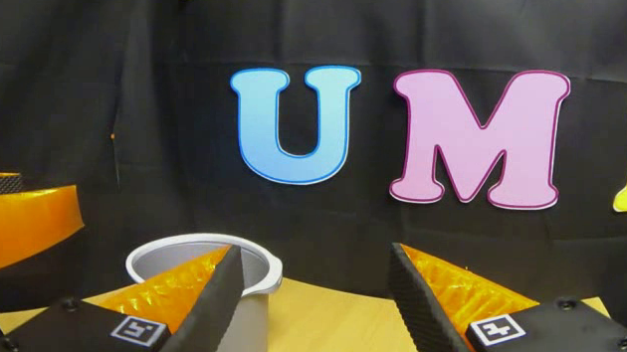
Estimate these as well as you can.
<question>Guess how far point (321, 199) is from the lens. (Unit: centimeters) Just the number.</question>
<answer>73.0</answer>
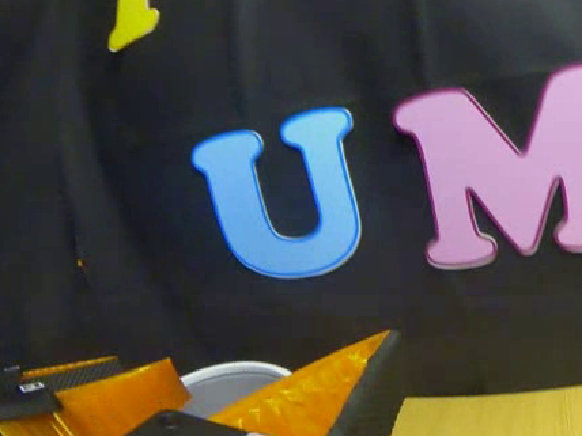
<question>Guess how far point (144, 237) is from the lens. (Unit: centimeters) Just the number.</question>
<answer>81.0</answer>
